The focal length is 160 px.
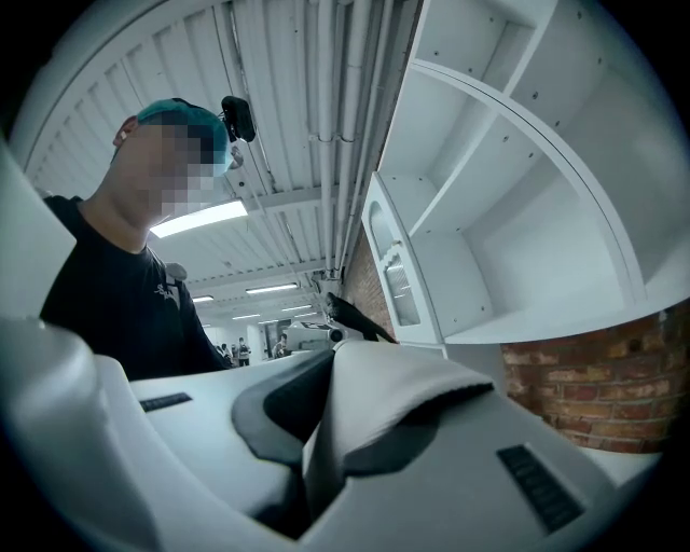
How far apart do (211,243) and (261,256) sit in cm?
91.7

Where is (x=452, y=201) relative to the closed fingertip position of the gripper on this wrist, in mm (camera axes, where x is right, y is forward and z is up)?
(272, 225, 226)

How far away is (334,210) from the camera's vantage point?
1.797 metres

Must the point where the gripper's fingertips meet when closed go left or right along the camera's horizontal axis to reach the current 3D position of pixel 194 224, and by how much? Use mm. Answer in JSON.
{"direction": "left", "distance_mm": 1424}

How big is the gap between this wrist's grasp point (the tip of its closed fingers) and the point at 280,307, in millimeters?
4274

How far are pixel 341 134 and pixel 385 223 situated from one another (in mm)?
892

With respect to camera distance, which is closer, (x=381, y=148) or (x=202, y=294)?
(x=381, y=148)

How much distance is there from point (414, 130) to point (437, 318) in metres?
0.606

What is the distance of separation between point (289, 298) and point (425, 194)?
3823 mm

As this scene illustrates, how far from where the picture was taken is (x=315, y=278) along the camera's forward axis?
366.7 centimetres

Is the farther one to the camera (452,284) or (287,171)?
(287,171)

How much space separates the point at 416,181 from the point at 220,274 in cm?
397.0

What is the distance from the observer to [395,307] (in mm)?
637

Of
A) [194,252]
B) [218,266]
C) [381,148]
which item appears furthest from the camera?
[218,266]

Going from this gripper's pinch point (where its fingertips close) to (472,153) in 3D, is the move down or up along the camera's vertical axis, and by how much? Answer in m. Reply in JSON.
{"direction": "up", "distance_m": 0.265}

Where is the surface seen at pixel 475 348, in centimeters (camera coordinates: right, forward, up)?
(38.7, 36.8, -22.1)

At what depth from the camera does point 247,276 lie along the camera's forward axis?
326.9cm

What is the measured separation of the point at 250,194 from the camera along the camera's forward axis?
1589 millimetres

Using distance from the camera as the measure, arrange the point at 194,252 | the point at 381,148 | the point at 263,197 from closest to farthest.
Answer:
the point at 381,148 → the point at 263,197 → the point at 194,252

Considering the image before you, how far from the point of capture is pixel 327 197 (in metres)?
1.456

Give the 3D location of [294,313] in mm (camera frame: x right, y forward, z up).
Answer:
(-1213, 3990, -1037)

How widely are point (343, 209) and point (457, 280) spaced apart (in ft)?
4.721

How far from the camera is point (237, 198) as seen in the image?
122.1cm

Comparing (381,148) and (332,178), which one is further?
(332,178)

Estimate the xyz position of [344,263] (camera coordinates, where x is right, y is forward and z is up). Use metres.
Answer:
(0.038, 3.173, 0.176)

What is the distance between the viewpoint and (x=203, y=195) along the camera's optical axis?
4.588 feet

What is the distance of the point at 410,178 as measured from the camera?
23.53 inches
